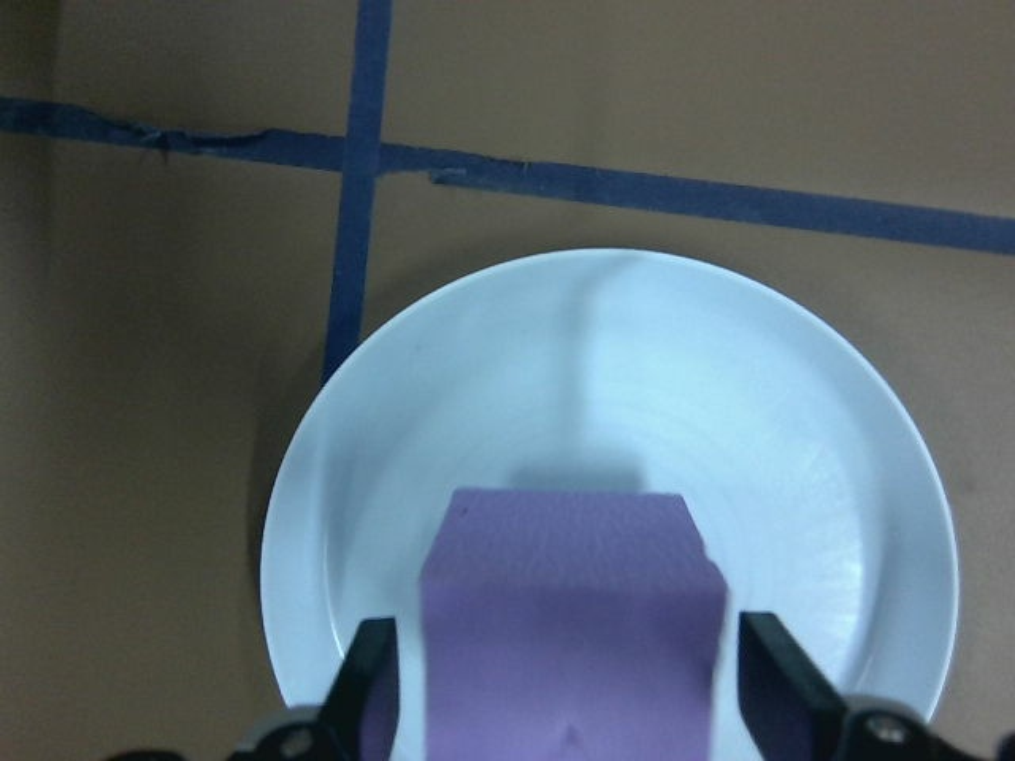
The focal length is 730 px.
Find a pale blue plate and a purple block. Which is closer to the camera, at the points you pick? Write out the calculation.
Pale blue plate: pixel (635, 395), depth ≈ 21.5 cm
Purple block: pixel (570, 609), depth ≈ 16.4 cm
Depths: 16.4 < 21.5
Answer: purple block
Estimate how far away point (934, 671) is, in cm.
21.2
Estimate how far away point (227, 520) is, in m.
0.228
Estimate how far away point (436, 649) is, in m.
0.167
